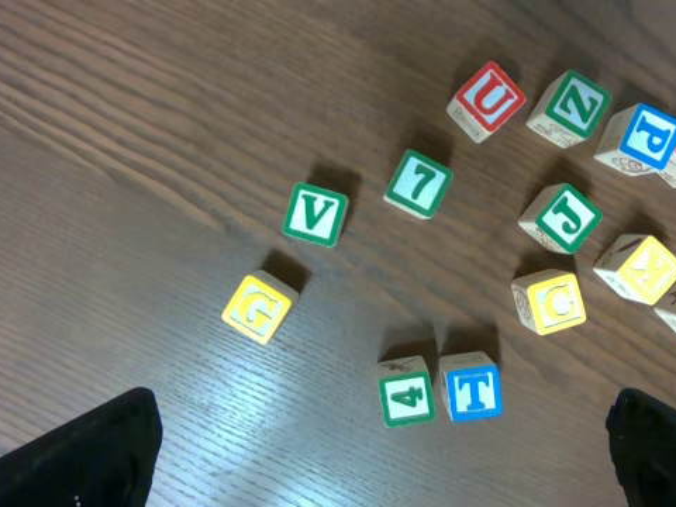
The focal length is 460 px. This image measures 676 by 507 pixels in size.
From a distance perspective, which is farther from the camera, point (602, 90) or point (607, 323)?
point (607, 323)

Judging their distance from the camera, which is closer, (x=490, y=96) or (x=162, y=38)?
(x=490, y=96)

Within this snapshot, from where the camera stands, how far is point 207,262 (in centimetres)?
29.4

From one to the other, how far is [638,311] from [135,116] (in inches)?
13.38

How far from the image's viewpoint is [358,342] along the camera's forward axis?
29.0 centimetres

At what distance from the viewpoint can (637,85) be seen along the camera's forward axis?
27.0cm

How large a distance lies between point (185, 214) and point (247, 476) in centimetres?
17.2

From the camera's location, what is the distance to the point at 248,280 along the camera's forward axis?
0.858 feet

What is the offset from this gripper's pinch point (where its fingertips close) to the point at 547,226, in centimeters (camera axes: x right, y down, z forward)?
(11.1, -4.9, 15.5)

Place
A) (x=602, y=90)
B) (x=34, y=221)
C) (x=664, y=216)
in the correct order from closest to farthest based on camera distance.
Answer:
(x=602, y=90)
(x=664, y=216)
(x=34, y=221)

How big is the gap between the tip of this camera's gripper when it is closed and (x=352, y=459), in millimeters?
224

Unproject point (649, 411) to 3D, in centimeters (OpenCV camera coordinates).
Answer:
(5.6, 2.9, 7.7)

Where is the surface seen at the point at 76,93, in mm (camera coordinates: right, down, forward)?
(-158, -97, 293)

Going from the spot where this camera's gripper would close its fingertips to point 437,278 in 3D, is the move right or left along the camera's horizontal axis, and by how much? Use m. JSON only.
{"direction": "right", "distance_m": 0.055}

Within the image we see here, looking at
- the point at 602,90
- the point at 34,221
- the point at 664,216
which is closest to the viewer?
the point at 602,90

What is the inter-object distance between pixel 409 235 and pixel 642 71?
0.592 ft

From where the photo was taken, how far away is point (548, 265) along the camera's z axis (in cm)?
28.0

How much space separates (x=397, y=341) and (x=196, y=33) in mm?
227

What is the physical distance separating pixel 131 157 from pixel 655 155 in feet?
1.018

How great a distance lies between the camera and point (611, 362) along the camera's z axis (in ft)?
0.919

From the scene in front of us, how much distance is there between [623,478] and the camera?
8.3cm

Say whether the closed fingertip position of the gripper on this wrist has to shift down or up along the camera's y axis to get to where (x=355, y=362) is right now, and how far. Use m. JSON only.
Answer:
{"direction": "down", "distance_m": 0.036}

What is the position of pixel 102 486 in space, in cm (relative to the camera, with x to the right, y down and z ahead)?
(-4.3, 4.2, 8.7)

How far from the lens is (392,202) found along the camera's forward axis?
0.842 feet

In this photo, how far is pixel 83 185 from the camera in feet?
0.970

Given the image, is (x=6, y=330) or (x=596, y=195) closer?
(x=596, y=195)

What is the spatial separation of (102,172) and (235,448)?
0.192 metres
